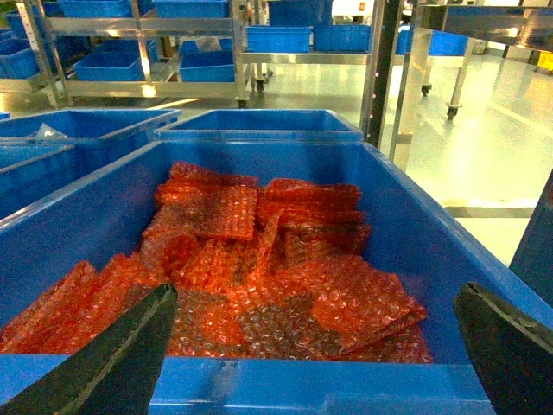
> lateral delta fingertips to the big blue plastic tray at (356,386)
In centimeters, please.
The arm's lateral step to align the jaws with the big blue plastic tray at (356,386) is 1.9 cm right.
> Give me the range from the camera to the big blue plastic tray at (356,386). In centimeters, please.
From the look of it, the big blue plastic tray at (356,386) is 13.1 cm from the camera.
